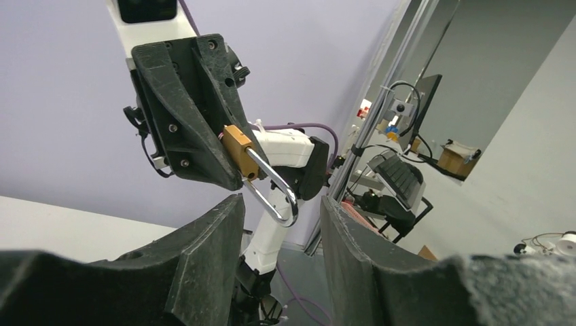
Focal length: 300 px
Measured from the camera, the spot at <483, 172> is 2.42 meters away.
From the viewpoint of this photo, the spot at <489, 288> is 0.03 meters away.
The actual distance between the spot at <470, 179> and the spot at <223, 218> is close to 2.88 meters.
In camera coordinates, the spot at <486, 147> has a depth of 2.47 meters.
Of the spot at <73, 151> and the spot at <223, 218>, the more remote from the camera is the spot at <73, 151>.
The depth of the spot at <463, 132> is 2.73 meters.
